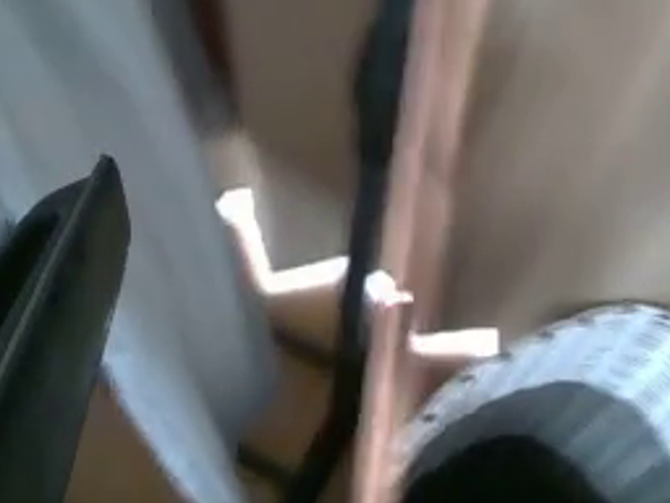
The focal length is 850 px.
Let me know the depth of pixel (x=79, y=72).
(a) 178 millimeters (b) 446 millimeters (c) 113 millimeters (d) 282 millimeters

(d)

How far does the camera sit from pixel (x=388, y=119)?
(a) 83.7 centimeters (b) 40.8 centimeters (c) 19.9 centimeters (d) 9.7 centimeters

(b)

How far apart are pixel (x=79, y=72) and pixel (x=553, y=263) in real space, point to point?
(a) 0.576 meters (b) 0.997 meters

(a)

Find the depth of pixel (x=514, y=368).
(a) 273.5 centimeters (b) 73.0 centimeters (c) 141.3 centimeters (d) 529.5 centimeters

(b)

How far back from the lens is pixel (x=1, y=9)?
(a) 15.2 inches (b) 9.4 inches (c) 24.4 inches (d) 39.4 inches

(b)

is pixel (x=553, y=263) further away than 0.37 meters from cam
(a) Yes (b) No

(a)

